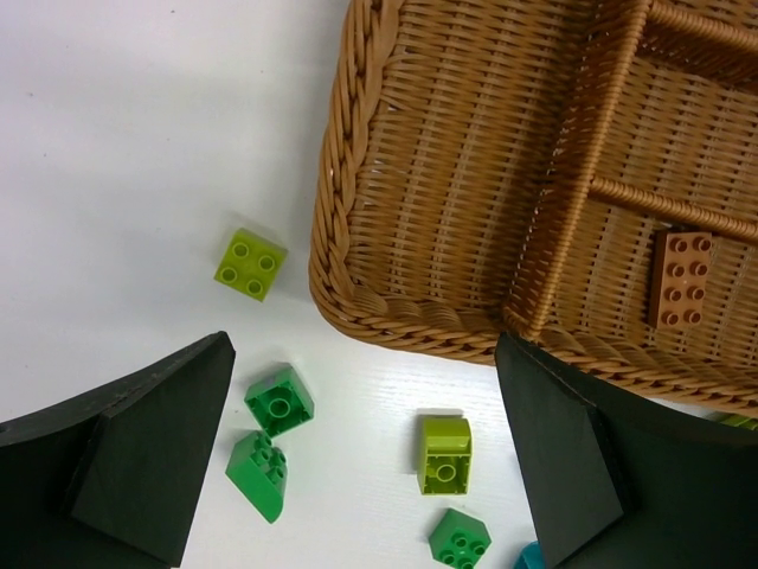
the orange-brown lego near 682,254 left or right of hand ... right
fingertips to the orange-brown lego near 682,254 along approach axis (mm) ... 118
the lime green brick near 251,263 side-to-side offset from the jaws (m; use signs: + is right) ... -0.068
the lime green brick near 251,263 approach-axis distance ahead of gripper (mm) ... 100
